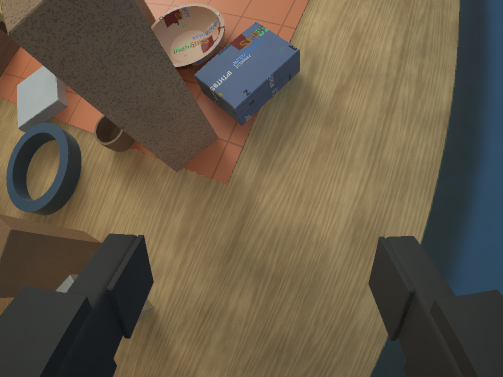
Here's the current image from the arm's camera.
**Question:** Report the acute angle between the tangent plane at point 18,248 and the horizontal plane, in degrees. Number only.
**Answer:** 90

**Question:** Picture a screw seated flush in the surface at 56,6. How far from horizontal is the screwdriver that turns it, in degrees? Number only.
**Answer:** 0

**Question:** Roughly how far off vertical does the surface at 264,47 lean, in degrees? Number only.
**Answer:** 90

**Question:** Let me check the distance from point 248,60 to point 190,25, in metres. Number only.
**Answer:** 0.11

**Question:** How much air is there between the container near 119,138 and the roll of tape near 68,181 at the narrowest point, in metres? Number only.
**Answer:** 0.04

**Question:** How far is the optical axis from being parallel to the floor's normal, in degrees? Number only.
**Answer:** 15

